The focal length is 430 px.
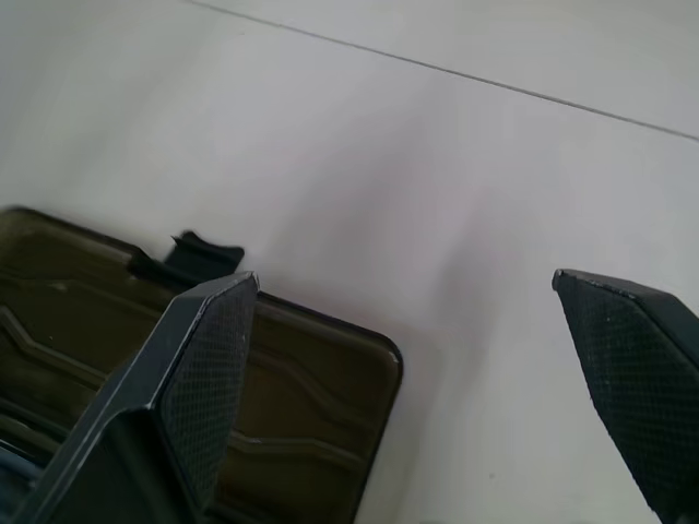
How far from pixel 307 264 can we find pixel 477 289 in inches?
2.92

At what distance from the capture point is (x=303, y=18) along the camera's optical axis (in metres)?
0.272

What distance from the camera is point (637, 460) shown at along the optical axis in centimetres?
7.1

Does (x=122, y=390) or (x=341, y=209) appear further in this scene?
(x=341, y=209)

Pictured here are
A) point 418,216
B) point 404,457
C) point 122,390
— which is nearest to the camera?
point 122,390

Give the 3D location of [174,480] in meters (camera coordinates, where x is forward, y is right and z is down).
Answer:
(0.061, -0.024, 0.031)

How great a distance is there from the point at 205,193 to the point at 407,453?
151 mm

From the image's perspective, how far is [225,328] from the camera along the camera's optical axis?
8.0 centimetres

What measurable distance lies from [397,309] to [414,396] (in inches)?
1.41

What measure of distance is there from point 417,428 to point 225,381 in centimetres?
10.1

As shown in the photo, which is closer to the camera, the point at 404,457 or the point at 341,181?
the point at 404,457

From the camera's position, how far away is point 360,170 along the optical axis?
0.214m

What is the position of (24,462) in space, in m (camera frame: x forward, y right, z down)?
(0.165, -0.125, 0.078)

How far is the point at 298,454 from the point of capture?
0.504 feet

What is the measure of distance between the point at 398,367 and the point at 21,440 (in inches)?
6.04

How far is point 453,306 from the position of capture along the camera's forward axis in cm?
17.8

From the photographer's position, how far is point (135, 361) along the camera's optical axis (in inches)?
2.45

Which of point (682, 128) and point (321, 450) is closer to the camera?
point (321, 450)

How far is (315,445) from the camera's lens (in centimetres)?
15.5

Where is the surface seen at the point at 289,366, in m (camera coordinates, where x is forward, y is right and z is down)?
(0.169, -0.022, 0.041)

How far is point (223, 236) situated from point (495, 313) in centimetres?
12.6

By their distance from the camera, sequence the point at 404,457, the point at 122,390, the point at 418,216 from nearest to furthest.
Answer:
the point at 122,390 < the point at 404,457 < the point at 418,216

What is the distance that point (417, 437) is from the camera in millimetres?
156
